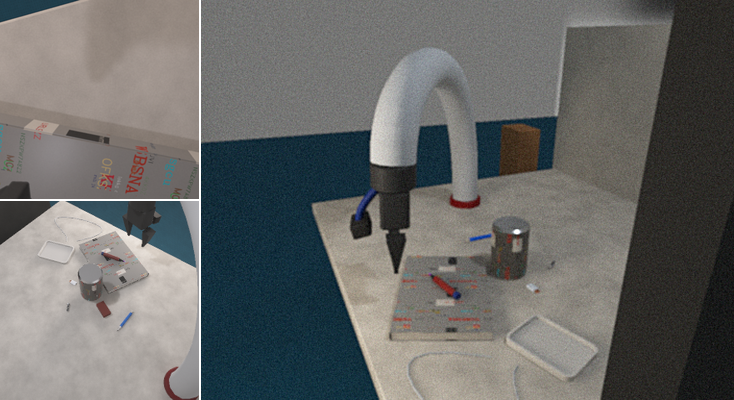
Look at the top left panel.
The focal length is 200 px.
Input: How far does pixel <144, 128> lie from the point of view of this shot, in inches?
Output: About 5.5 inches
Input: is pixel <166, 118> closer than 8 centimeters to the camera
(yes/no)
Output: No
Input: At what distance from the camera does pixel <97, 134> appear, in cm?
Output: About 13.8 centimeters
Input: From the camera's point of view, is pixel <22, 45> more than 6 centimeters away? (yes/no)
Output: Yes
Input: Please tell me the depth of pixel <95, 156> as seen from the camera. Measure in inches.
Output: About 5.0 inches
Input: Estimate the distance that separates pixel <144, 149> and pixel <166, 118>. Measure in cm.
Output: About 2.7 centimeters
